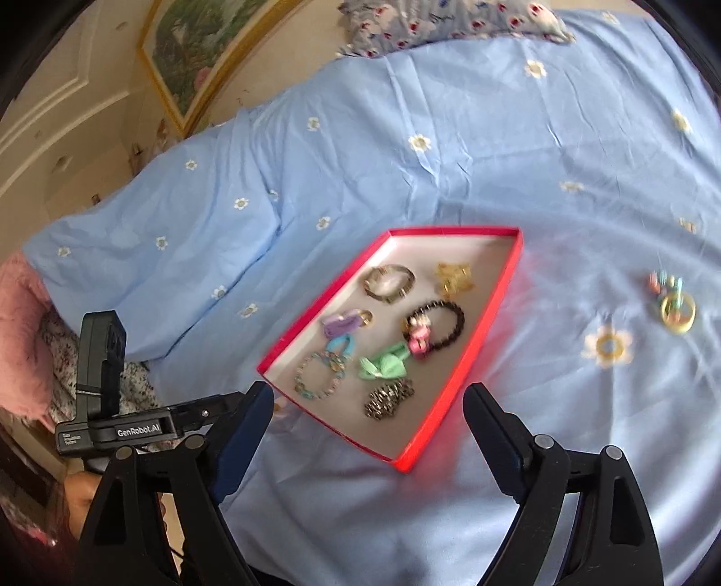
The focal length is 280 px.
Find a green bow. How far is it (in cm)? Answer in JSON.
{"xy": [386, 365], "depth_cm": 23.7}
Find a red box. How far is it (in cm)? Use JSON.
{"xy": [396, 440], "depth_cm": 19.3}
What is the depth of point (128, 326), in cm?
52.8
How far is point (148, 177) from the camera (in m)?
0.657
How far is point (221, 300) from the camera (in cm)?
68.9
